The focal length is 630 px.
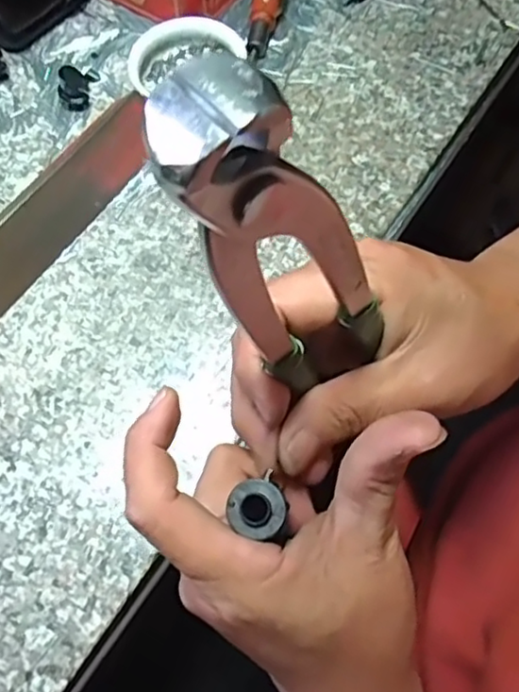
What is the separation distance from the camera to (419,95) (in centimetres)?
40.8

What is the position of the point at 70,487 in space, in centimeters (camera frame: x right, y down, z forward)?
(-9.4, 6.9, 30.6)

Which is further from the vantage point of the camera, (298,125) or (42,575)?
(298,125)

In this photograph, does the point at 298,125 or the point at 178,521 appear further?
the point at 298,125

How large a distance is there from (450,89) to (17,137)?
11.10 inches

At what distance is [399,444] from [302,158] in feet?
0.82

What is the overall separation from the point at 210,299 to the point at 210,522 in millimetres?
174

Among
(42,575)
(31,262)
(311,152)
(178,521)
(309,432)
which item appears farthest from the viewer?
(311,152)

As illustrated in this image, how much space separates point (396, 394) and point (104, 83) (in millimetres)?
316

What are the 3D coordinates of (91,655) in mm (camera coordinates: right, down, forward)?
(-75, 136, 279)

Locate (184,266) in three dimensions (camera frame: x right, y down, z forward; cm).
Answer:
(-4.4, -4.5, 35.6)

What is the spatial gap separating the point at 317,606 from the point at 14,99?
1.221ft

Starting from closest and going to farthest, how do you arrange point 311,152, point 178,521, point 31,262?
point 178,521, point 31,262, point 311,152

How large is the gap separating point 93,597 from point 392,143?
0.31 metres

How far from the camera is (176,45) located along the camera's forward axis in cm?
40.9

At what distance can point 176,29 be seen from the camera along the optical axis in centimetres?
39.5

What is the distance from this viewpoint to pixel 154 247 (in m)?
0.36

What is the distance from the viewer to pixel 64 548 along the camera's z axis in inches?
11.61

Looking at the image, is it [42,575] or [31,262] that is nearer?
[42,575]

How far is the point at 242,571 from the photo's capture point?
0.623 ft

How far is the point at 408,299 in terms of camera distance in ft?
0.69

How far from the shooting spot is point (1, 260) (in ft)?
1.11

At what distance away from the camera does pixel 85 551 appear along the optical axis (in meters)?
0.29
